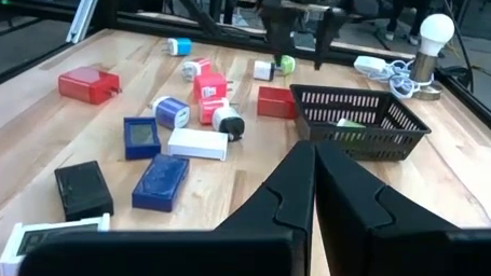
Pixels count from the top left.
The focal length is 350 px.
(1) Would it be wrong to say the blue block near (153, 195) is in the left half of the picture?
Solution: no
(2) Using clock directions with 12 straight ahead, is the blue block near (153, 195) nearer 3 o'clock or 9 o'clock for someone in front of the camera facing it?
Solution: 3 o'clock
